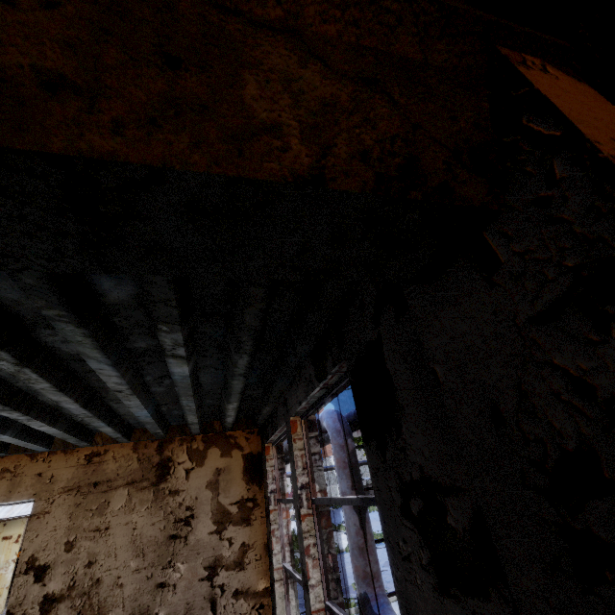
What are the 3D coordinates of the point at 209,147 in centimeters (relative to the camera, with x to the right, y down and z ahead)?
(-15, -25, 48)

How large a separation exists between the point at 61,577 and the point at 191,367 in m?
3.87

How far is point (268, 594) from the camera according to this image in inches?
174

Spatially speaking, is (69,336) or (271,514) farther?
(271,514)

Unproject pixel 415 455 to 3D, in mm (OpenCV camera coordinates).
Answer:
(454, 619, 1290)

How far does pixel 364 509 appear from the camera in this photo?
6.92 meters

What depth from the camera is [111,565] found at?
4164 millimetres

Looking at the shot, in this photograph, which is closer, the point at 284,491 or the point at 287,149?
the point at 287,149

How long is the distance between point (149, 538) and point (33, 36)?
574 centimetres

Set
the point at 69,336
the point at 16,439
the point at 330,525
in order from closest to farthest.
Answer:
1. the point at 69,336
2. the point at 330,525
3. the point at 16,439

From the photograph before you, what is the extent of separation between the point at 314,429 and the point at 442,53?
3.35 meters

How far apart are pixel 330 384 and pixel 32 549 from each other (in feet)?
15.9

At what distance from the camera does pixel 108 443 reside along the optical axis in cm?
478

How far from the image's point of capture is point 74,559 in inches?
162

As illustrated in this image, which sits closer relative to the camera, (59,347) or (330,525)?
(59,347)

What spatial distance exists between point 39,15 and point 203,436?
565cm

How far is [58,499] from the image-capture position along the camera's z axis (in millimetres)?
4371

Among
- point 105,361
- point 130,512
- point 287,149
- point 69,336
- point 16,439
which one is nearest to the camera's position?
point 287,149

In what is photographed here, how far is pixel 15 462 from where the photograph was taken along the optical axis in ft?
14.6

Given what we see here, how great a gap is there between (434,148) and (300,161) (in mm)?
289

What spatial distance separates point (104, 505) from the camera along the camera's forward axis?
14.6 feet

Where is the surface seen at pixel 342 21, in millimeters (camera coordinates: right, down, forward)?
(66, -537, 578)

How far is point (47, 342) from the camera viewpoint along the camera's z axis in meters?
2.23
